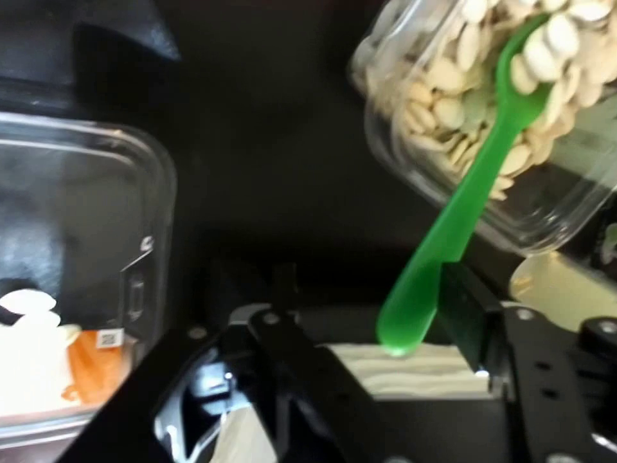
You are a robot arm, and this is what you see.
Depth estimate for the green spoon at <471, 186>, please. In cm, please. 17.0 cm
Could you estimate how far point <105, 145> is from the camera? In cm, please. 18.9 cm
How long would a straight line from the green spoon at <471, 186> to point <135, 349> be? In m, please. 0.186 m
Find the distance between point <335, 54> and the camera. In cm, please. 21.3 cm
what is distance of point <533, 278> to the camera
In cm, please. 33.9 cm
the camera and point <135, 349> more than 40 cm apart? no
